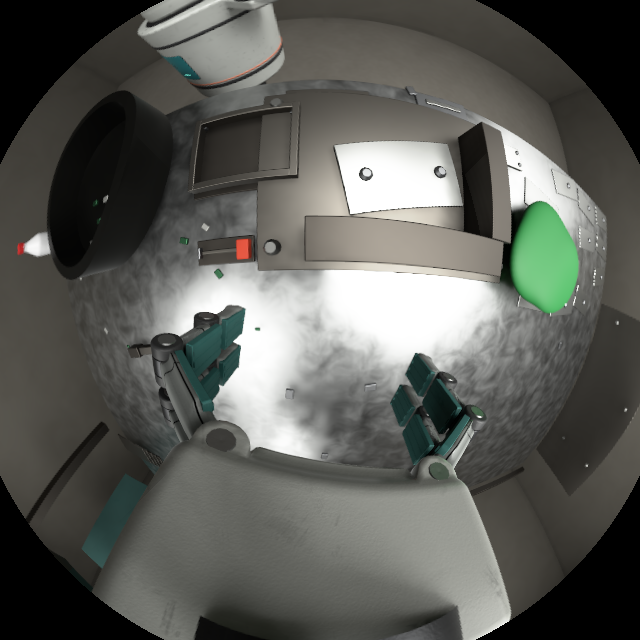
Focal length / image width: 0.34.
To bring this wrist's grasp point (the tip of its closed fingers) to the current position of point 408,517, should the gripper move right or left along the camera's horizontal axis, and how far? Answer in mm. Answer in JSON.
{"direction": "right", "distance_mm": 16}

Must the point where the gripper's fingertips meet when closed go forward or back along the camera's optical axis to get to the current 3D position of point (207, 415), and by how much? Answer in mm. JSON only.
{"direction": "back", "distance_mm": 91}

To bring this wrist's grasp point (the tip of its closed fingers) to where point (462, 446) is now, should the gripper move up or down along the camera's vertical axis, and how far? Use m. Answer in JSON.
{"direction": "down", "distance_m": 0.023}

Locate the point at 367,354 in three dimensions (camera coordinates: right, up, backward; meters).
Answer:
(0.099, -0.072, -0.437)

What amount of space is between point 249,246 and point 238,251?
0.020m

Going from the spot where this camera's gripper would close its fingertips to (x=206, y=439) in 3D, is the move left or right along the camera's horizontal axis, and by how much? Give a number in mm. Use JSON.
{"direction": "left", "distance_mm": 31}

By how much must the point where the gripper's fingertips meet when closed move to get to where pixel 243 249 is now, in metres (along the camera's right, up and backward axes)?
(-0.130, 0.146, -0.181)

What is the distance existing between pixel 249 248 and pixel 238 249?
0.019 meters

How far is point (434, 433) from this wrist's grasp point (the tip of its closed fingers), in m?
0.087

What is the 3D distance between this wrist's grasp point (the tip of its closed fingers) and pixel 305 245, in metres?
0.169

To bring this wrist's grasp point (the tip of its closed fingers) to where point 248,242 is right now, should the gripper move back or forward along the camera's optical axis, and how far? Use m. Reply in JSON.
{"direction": "forward", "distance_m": 0.180}

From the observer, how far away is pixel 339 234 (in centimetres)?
25.5

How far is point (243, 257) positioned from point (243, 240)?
1.13 inches

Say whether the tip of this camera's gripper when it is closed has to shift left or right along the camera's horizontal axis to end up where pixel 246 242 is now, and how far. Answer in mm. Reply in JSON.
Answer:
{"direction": "left", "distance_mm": 124}

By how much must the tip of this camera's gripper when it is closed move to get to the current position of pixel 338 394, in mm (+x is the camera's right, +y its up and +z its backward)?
(39, -143, -327)

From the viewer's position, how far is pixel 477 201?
0.259m

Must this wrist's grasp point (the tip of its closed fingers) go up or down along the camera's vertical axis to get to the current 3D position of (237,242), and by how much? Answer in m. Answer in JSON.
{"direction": "up", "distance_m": 0.158}

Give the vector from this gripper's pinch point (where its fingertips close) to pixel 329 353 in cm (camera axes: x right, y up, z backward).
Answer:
(1.6, -4.0, -29.2)

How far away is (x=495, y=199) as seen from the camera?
0.723ft

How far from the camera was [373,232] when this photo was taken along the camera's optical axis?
0.828 ft
